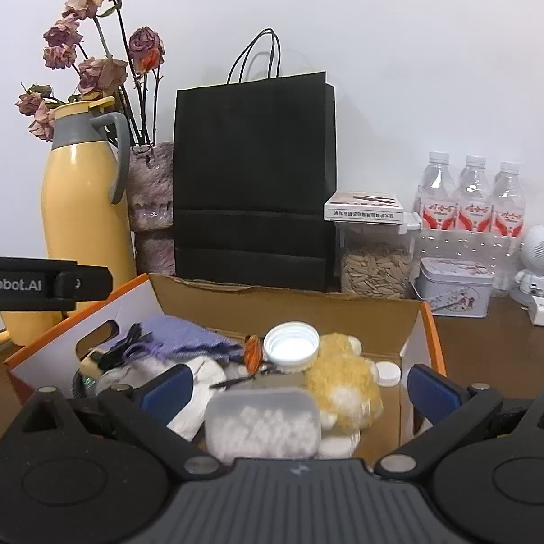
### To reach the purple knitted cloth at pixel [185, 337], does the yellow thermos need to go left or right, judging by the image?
Right

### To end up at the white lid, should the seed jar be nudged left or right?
Left

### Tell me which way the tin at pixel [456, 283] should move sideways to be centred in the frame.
Left

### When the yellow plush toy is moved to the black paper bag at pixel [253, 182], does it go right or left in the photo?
Left

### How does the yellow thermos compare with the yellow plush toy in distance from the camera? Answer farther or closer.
Farther

